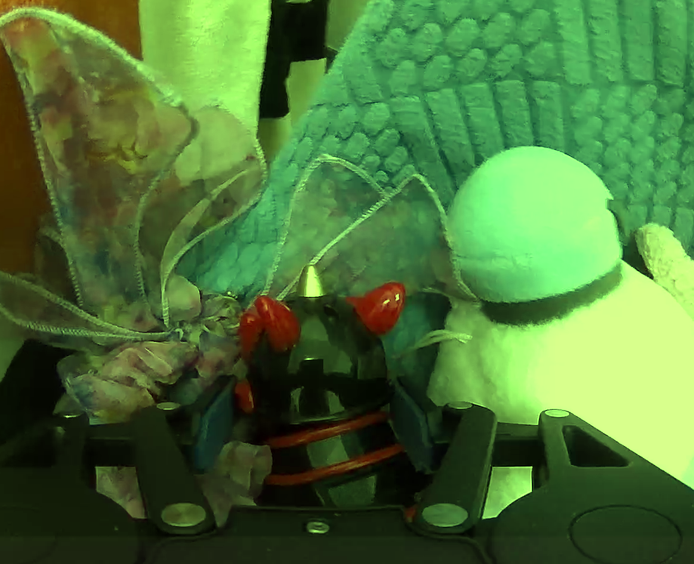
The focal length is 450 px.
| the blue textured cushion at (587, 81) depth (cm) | 13 |
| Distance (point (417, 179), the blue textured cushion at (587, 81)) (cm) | 8 |
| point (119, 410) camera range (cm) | 12 |
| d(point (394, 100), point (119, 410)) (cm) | 14 |
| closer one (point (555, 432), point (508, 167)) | point (555, 432) |
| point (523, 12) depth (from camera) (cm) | 12 |
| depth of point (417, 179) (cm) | 16 |
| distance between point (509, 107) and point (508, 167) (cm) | 3 |
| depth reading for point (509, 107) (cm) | 14 |
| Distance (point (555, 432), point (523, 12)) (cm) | 13 |
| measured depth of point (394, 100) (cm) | 15 |
